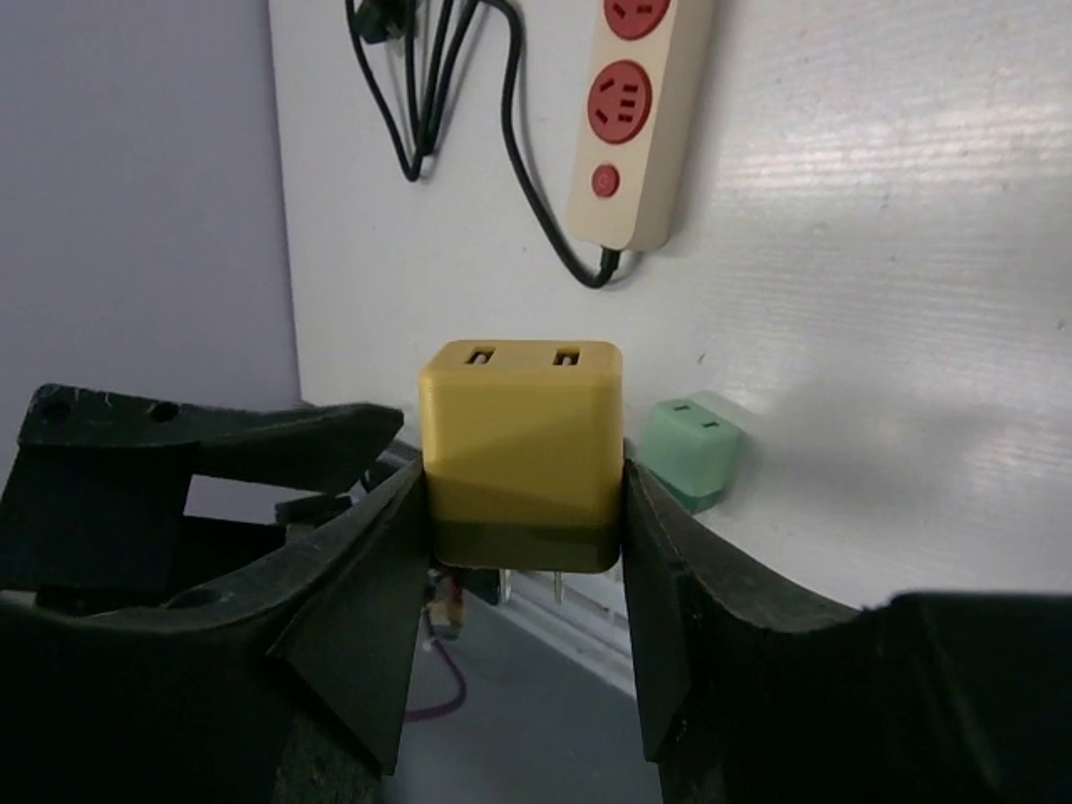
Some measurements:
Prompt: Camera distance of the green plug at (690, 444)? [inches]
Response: Close to 12.1 inches.

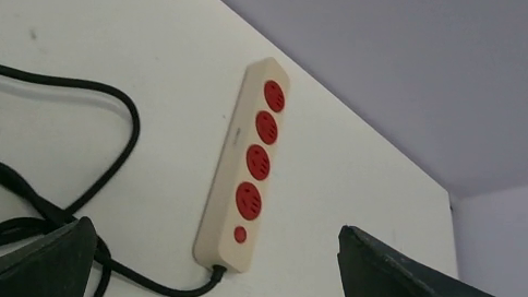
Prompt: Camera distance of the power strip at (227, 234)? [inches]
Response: Close to 14.7 inches.

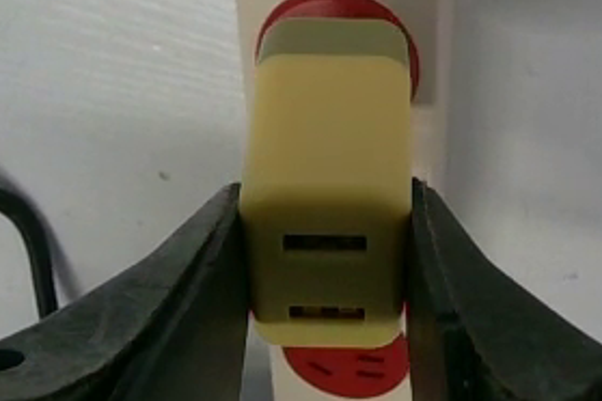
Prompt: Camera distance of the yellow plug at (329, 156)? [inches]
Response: Close to 5.2 inches.

